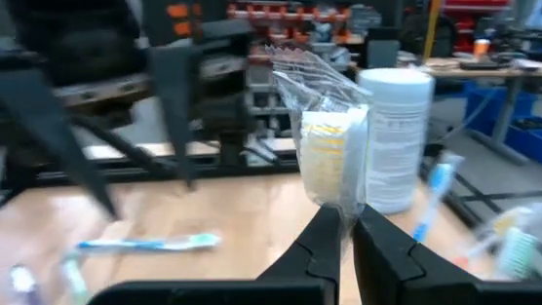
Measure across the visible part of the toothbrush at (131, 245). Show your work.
True span ≈ 19.0 cm
Edge pixels: (76, 249), (220, 240)
Span in pixels = sqrt((220 - 76)^2 + (249 - 240)^2) = 144 px
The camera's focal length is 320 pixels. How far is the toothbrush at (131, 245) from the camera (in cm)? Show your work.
Distance from the camera = focal length * true span / span in pixels = 320 * 19.0 / 144 = 42.2 cm
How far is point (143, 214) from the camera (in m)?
0.492
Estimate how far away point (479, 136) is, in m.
3.064
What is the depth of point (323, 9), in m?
1.993
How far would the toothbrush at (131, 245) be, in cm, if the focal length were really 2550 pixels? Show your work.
Distance from the camera = focal length * true span / span in pixels = 2550 * 19.0 / 144 = 336.5 cm
